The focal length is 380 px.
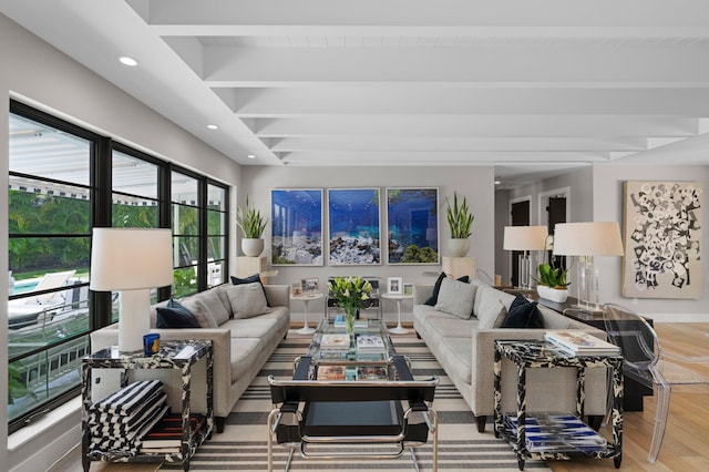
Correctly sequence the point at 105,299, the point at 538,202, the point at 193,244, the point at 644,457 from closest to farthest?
the point at 644,457
the point at 105,299
the point at 193,244
the point at 538,202

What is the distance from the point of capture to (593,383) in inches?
100.0

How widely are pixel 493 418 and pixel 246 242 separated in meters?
3.84

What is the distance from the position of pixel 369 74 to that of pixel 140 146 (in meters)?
2.04

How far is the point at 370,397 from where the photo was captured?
174 cm

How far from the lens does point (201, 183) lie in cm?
475

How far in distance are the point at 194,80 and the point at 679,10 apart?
2858mm

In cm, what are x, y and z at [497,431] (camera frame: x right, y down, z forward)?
(95, 130, 250)

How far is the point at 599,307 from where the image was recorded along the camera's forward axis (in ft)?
10.9

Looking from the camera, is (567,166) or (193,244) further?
(567,166)

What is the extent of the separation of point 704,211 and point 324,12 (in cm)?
692

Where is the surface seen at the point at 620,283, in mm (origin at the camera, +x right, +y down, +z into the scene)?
(4217, 745, 5949)

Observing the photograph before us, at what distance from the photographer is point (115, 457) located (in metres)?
2.14

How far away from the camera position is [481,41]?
2504mm

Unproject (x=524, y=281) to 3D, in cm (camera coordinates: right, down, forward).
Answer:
(219, 59, 485)

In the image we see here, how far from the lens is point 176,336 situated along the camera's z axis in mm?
2602

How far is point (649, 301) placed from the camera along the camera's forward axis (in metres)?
5.94

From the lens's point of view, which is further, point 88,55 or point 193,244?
point 193,244

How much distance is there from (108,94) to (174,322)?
1.72 m

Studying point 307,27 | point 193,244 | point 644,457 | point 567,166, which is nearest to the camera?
point 307,27

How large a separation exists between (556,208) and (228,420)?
6.57 meters

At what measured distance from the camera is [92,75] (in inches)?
101

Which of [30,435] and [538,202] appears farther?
[538,202]
